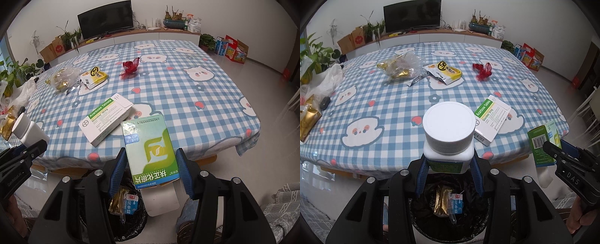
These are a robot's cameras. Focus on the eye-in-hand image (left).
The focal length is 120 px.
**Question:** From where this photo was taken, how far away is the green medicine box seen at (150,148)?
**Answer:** Approximately 11.6 cm.

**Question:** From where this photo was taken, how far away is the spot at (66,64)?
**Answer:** Approximately 46.9 cm.

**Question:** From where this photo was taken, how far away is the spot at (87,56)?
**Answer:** Approximately 47.1 cm.

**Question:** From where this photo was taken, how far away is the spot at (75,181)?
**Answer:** Approximately 6.4 cm.

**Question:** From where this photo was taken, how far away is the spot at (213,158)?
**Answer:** Approximately 46.8 cm.

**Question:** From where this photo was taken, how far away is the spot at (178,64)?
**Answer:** Approximately 35.6 cm.

